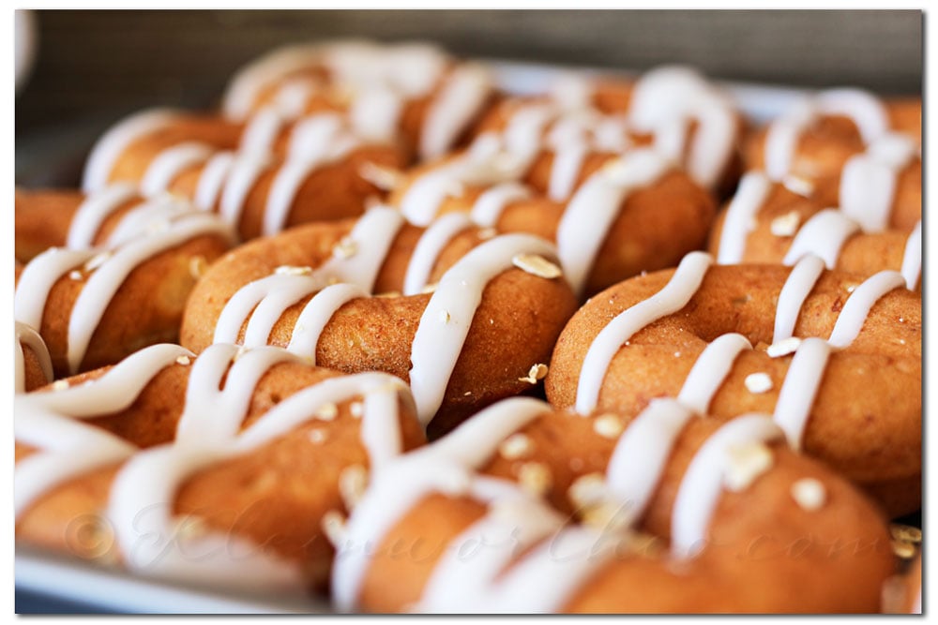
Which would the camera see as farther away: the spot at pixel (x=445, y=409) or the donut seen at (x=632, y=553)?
the spot at pixel (x=445, y=409)
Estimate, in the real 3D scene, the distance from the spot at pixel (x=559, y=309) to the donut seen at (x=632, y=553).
8.0 centimetres
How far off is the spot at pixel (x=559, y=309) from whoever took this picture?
29.1 centimetres
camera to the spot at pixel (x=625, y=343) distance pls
26.4 centimetres
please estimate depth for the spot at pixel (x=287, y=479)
22.9 centimetres
